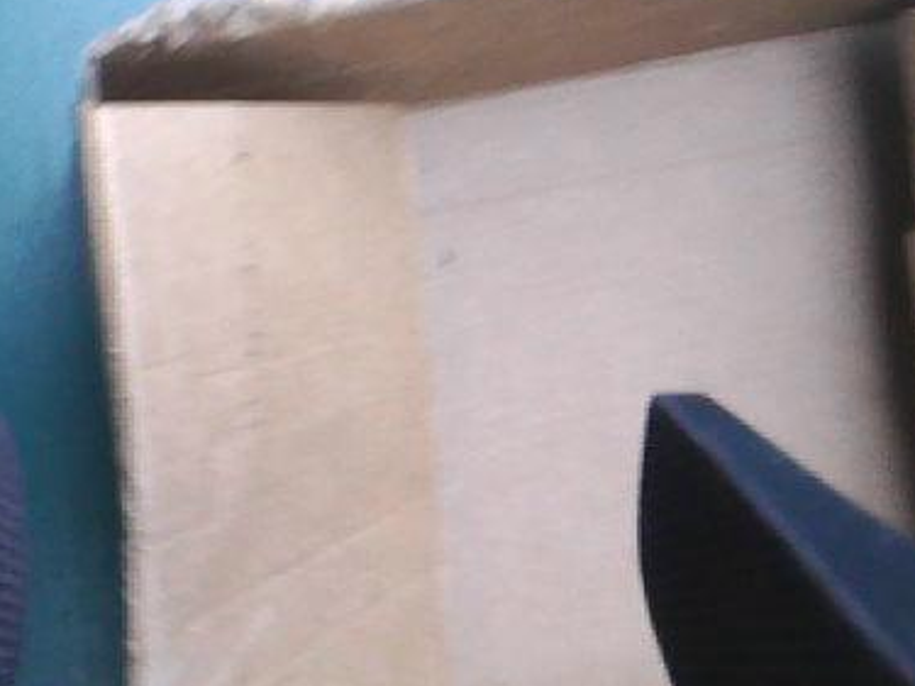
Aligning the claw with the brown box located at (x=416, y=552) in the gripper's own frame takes 2cm to the right and 10cm down.
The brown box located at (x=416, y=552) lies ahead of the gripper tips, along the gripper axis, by 12cm.
